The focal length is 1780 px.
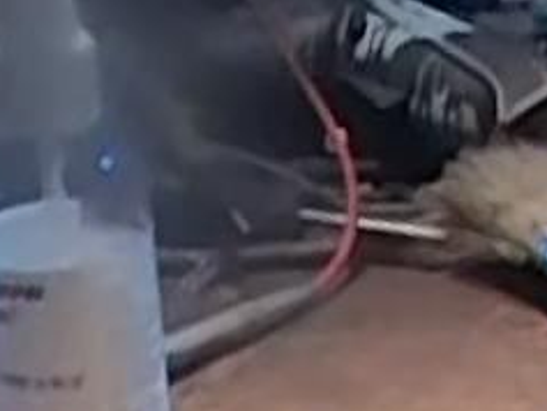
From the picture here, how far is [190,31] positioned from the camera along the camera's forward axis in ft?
1.881

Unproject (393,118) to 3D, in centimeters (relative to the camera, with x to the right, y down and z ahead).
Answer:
(4.0, -2.9, 59.6)

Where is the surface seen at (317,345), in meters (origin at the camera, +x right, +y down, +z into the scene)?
(0.012, 0.038, 0.486)

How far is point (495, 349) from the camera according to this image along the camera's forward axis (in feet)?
1.573

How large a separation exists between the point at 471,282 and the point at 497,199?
25mm

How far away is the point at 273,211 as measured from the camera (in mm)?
551

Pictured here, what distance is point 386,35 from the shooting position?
2.027ft

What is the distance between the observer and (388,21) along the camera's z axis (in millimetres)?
626

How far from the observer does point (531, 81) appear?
56.3cm

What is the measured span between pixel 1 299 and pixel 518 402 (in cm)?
15.0

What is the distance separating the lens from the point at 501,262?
0.508 metres

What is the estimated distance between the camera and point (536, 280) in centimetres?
50.3

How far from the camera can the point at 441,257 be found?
1.718ft

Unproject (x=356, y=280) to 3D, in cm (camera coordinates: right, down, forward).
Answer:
(2.4, 2.2, 52.1)
